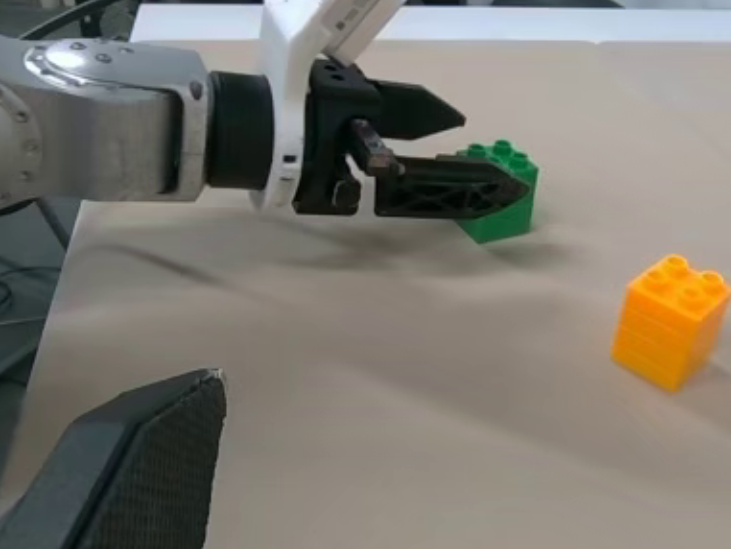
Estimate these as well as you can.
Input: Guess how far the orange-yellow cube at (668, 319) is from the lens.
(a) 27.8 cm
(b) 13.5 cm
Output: (a)
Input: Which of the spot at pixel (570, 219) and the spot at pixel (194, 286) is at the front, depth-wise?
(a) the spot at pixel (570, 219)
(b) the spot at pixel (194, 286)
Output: (b)
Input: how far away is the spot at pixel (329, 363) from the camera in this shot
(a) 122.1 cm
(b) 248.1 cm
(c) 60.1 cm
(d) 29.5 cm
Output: (d)
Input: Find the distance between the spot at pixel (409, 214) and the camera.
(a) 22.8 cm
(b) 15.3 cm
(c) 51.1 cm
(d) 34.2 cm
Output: (d)
